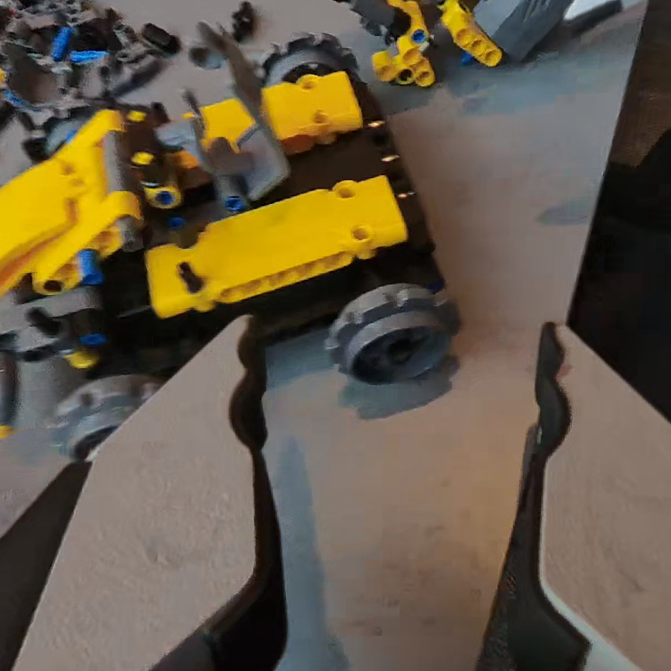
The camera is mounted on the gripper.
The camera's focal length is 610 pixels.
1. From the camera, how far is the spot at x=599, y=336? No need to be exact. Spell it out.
Thirty centimetres.
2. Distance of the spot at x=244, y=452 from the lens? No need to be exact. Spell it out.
Nine centimetres.
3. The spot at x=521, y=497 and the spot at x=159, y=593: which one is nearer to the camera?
The spot at x=159, y=593.
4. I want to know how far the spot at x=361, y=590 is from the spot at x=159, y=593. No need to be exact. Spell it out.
Ten centimetres.
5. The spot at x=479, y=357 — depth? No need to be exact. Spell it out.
Nineteen centimetres.
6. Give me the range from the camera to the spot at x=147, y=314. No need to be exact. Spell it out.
Eighteen centimetres.
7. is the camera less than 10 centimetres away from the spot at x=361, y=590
No.
